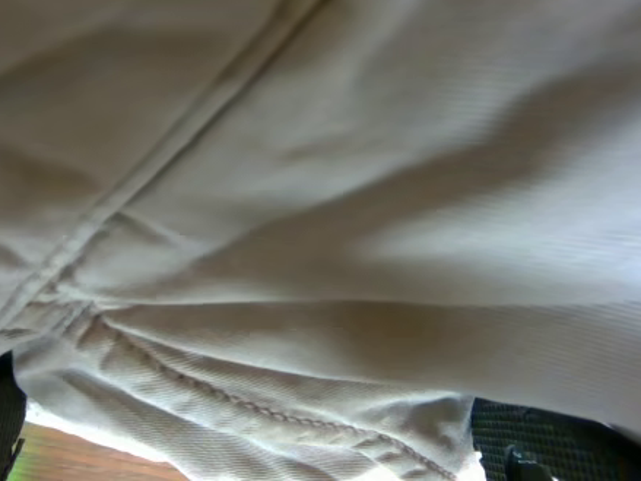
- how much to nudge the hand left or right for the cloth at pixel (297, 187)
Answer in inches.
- right by 0.3 inches
